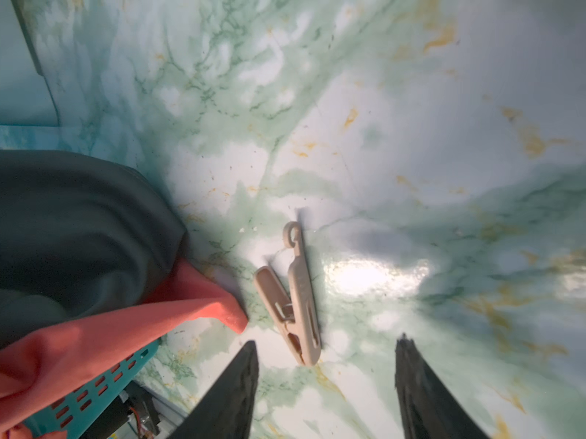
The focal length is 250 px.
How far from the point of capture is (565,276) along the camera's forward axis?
7.0 cm

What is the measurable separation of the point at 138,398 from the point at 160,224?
339 millimetres

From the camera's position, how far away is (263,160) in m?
0.133

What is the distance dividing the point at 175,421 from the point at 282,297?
1.061ft

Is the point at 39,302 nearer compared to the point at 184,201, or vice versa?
the point at 39,302

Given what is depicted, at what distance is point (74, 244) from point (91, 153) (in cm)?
14.4

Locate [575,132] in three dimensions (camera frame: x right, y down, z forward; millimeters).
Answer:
(80, -23, 61)

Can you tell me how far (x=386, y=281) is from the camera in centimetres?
10.8

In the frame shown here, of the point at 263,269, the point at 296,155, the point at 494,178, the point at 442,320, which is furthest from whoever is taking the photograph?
the point at 263,269

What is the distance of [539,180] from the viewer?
0.223 ft

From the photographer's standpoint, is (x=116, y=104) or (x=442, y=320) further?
(x=116, y=104)

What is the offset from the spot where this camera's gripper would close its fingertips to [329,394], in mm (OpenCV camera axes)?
(12, 51, 55)

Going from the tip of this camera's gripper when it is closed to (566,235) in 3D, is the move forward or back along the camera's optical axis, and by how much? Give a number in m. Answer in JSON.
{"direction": "back", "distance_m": 0.028}

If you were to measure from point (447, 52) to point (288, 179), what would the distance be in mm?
80

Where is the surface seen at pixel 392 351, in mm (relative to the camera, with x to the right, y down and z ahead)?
(49, 60, 116)

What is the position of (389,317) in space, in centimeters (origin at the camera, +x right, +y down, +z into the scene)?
(4.6, 4.3, 11.2)

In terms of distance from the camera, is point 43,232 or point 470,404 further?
point 43,232

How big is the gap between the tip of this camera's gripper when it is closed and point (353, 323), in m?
0.036

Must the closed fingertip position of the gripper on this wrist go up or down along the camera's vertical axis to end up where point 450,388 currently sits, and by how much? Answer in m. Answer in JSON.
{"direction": "down", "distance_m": 0.021}

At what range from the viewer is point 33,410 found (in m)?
0.120

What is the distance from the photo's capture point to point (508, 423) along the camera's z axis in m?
0.092

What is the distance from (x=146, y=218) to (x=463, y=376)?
205 mm

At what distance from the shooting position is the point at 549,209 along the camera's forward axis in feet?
0.224

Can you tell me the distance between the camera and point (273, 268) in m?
0.151

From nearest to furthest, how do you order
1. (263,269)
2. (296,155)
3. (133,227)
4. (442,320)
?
(442,320), (296,155), (263,269), (133,227)

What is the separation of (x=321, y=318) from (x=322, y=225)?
5.2cm

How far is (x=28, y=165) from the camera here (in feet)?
0.510
